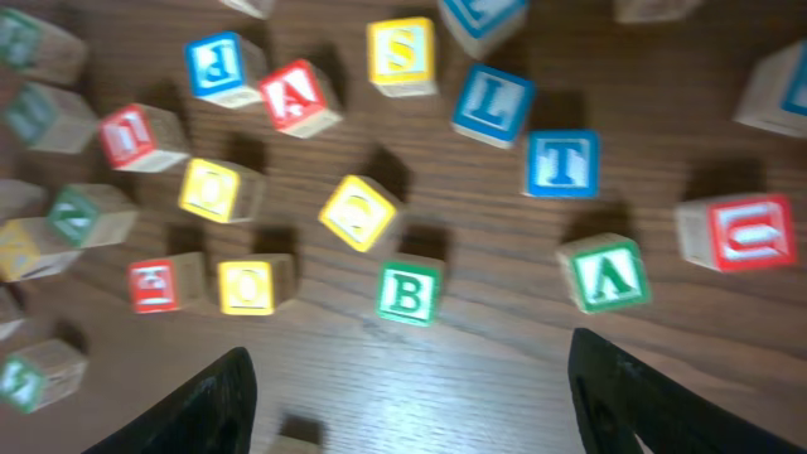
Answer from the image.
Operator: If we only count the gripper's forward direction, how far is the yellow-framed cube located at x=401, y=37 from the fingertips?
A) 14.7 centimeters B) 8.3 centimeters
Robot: A
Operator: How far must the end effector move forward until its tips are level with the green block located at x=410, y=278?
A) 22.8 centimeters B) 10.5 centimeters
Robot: B
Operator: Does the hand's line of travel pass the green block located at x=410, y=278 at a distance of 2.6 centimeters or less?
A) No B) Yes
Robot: A
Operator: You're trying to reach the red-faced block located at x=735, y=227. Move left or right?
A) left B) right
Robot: B
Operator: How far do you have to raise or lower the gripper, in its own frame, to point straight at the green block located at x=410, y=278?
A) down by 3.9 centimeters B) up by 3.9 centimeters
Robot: A
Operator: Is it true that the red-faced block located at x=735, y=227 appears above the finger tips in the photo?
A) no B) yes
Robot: B
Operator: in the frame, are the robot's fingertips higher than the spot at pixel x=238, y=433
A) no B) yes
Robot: B
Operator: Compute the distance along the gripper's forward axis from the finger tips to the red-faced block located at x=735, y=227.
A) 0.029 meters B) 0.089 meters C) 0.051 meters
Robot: B
